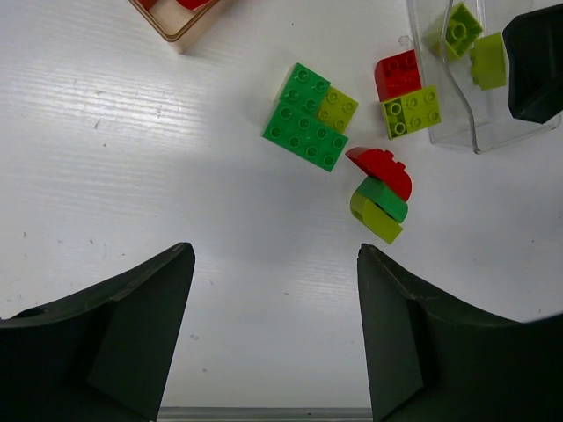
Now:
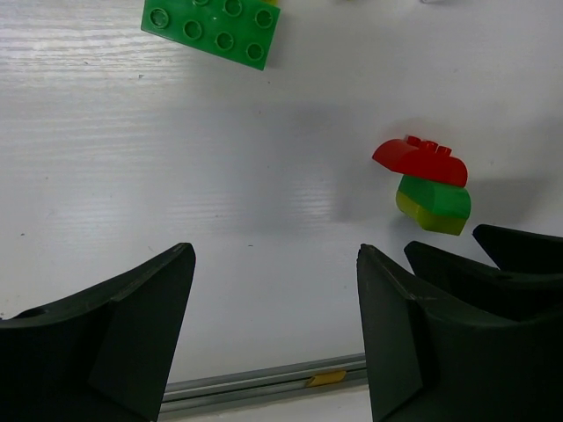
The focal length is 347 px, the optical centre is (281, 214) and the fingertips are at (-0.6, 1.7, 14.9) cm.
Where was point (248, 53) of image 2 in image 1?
[324, 161]
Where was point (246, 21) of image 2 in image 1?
[327, 142]
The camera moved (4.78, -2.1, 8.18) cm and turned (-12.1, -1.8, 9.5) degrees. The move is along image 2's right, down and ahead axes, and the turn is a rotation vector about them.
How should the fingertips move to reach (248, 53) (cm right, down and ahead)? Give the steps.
In image 1: (324, 161)
Lens distortion: small
Corrected for the turn = (324, 161) rotated by (12.1, 1.8, -9.5) degrees = (322, 74)
Disparity in x = 322 - 248 = 74 px
Pixels from centre = 322 - 281 = 41 px
Depth = (focal length * move right - pixels from centre * move ahead) / disparity = (347 * 4.78 - 41 * 8.18) / 74 = (1658.66 - 335.38) / 74 = 1323.28 / 74 = 17.9 cm
Right of the camera = (x - centre x) * depth / focal length = (248 - 281) * 17.9 / 347 = -1.7 cm
Down from the camera = (y - centre y) * depth / focal length = (53 - 214) * 17.9 / 347 = -8.3 cm
Offset = (right, down, depth) - fingertips = (-1.7, -8.3, 17.9) - (-0.6, 1.7, 14.9) = (-1.1, -10.0, 3.0) cm
Between the fingers? no
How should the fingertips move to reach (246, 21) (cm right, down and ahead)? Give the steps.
In image 1: (327, 142)
Lens distortion: small
Corrected for the turn = (327, 142) rotated by (12.1, 1.8, -9.5) degrees = (322, 52)
Disparity in x = 322 - 246 = 76 px
Pixels from centre = 322 - 281 = 41 px
Depth = (focal length * move right - pixels from centre * move ahead) / disparity = (347 * 4.78 - 41 * 8.18) / 76 = (1658.66 - 335.38) / 76 = 1323.28 / 76 = 17.4 cm
Right of the camera = (x - centre x) * depth / focal length = (246 - 281) * 17.4 / 347 = -1.8 cm
Down from the camera = (y - centre y) * depth / focal length = (21 - 214) * 17.4 / 347 = -9.7 cm
Offset = (right, down, depth) - fingertips = (-1.8, -9.7, 17.4) - (-0.6, 1.7, 14.9) = (-1.2, -11.4, 2.5) cm
Between the fingers? no
